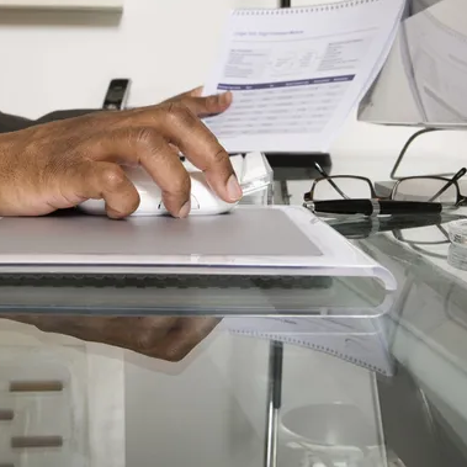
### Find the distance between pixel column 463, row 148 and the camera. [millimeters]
1456

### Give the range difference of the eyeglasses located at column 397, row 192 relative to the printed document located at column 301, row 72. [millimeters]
-164

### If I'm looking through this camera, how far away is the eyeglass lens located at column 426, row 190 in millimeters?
944

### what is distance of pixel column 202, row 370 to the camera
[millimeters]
520

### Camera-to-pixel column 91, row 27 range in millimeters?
1392

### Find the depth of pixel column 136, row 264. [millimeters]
562

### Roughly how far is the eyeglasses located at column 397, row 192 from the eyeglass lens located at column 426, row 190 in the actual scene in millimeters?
36

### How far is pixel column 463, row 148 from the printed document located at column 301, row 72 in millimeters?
461

